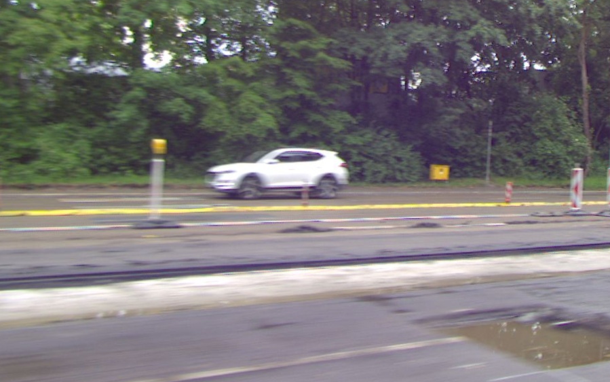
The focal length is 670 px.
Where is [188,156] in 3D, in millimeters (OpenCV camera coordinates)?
(-4622, -1353, 27626)

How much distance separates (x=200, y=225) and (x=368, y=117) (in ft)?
54.9

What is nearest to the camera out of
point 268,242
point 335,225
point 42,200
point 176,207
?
point 268,242

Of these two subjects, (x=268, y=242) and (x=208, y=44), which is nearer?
(x=268, y=242)

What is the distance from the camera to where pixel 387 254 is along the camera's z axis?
1005 cm

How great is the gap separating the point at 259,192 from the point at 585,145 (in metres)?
20.3

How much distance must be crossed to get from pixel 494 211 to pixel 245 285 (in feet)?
34.7

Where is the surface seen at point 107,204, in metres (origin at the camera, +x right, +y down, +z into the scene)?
(-4.75, 0.32, 16.94)

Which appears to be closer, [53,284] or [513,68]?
[53,284]

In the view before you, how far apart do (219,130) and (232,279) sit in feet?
60.6

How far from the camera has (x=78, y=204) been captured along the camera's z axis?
17137mm

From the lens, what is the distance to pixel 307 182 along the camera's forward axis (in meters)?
22.0

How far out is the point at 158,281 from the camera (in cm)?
815

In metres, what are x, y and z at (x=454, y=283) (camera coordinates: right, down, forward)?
(1.90, 1.12, 8.32)

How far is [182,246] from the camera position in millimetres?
10156

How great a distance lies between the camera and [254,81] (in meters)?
26.1

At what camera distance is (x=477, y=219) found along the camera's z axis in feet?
48.2

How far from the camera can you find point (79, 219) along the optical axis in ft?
45.0

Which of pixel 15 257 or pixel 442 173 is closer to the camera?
pixel 15 257

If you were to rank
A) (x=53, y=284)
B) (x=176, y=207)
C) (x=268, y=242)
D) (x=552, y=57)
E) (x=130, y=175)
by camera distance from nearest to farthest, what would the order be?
(x=53, y=284) < (x=268, y=242) < (x=176, y=207) < (x=130, y=175) < (x=552, y=57)

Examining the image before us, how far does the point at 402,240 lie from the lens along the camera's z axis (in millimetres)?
10980

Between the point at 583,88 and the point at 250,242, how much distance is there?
28467mm

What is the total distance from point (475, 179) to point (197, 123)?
12.4 meters
